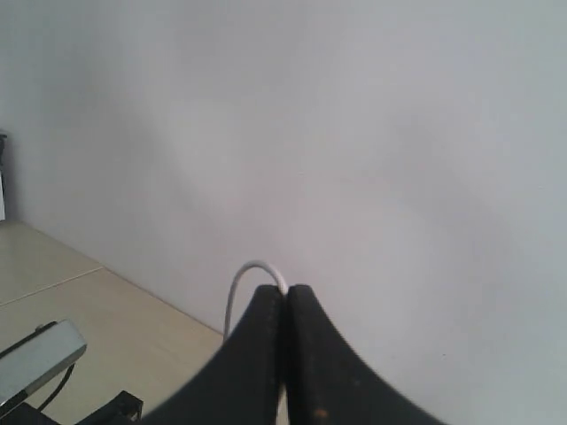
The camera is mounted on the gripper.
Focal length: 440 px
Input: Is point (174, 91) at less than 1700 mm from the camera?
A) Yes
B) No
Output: A) Yes
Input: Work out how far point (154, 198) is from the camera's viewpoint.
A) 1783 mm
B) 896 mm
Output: B) 896 mm
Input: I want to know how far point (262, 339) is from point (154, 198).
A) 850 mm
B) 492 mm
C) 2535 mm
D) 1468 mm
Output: A) 850 mm
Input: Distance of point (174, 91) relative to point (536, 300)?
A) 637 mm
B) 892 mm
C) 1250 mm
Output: A) 637 mm
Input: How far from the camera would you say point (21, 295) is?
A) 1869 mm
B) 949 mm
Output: B) 949 mm
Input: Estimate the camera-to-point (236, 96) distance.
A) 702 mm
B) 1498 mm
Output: A) 702 mm
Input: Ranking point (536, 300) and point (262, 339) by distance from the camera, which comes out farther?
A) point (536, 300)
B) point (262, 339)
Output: A) point (536, 300)
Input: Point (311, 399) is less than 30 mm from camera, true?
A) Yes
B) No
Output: B) No
